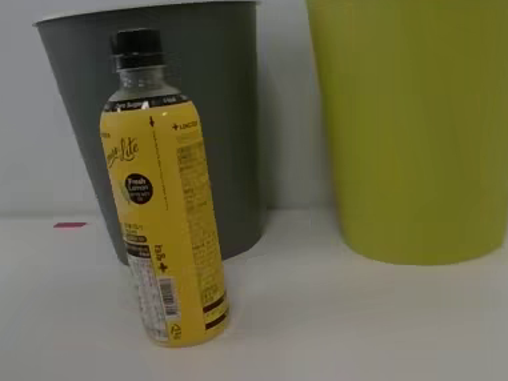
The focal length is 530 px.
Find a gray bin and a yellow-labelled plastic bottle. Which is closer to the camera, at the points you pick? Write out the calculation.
Gray bin: at (231, 125), depth: about 46.8 cm
Yellow-labelled plastic bottle: at (164, 219), depth: about 32.7 cm
Depths: 32.7 < 46.8
Closer to the camera: yellow-labelled plastic bottle
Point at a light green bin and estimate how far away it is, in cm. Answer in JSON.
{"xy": [428, 105], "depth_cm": 39.3}
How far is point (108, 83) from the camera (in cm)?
41.5
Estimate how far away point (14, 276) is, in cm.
52.4
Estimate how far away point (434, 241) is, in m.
0.446
